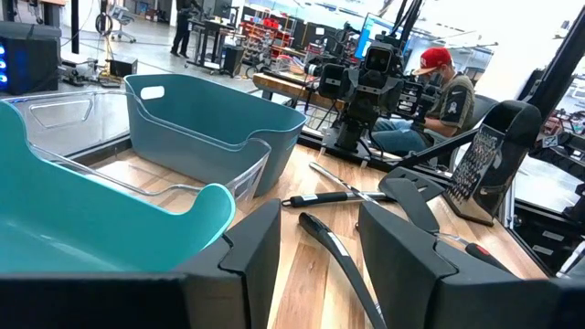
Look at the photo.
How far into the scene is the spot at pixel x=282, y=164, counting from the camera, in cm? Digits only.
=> 52.2
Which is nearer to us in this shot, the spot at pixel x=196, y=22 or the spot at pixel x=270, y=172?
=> spot at pixel x=270, y=172
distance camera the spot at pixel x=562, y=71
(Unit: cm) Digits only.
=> 70.6
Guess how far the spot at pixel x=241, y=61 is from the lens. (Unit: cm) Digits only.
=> 430.4
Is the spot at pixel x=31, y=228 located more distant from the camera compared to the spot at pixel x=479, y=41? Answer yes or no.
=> No
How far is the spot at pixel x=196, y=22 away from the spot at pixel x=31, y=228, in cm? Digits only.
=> 474.5
